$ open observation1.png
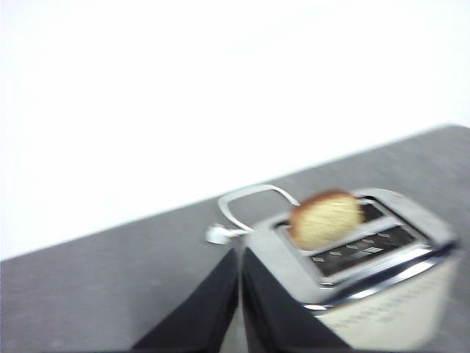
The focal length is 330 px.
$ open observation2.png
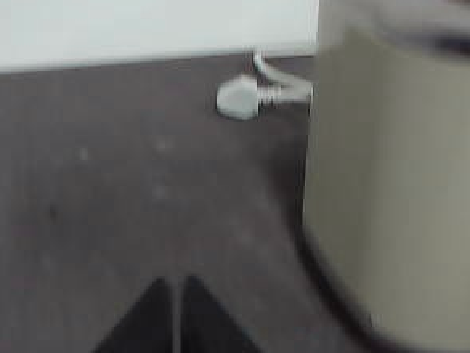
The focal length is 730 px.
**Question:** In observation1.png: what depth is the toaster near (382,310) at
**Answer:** 37.3 cm

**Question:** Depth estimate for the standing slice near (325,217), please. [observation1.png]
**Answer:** 42.9 cm

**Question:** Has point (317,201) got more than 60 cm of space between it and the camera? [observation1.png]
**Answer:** no

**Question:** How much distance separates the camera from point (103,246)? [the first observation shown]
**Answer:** 71.4 cm

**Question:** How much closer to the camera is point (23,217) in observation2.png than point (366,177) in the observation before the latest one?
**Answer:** 37.2 cm

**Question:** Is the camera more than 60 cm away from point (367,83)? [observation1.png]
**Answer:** yes

